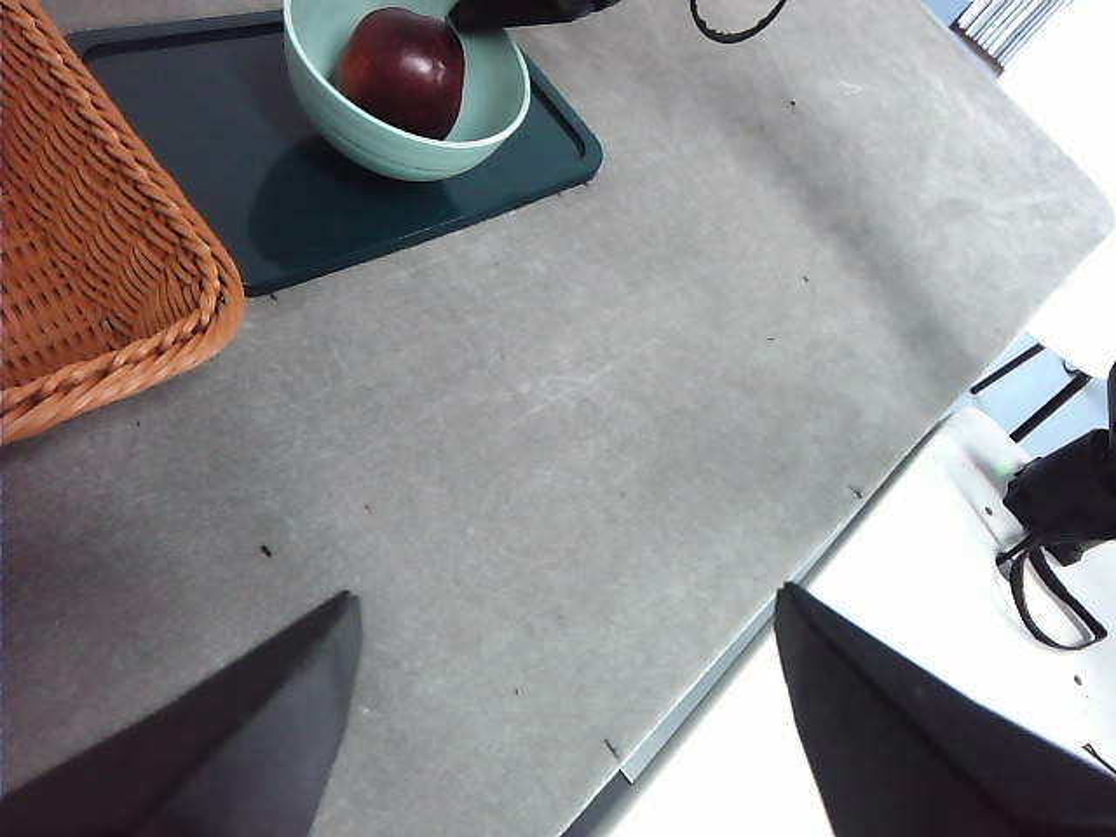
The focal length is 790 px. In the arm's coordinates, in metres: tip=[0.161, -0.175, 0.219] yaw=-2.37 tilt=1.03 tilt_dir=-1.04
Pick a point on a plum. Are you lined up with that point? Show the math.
Plum: pixel (407, 67)
Spot straight below the gripper: (363, 824)
Error right in the picture ≈ -0.038 m, ignoring height (the point only appears right of the landing spot because of the viewpoint)
Error up in the picture ≈ 0.313 m
Picture right, in the arm's axes = (cos(yaw), sin(yaw)) = (cos(-2.37), sin(-2.37)) = (-0.717, -0.697)
Picture up, in the arm's axes = (-sin(yaw), cos(yaw)) = (0.697, -0.717)
Move = error right * picture right + error up * picture up = -0.038 * (-0.717, -0.697) + 0.313 * (0.697, -0.717) = (0.245, -0.198) m
Goal = tip + move = (0.161, -0.175) + (0.245, -0.198) = (0.406, -0.373) m
Length of the move = sqrt(0.245^2 + (-0.198)^2) = 0.315 m
Lined up (within 0.02 m)? 0.315 >= 0.02, so no
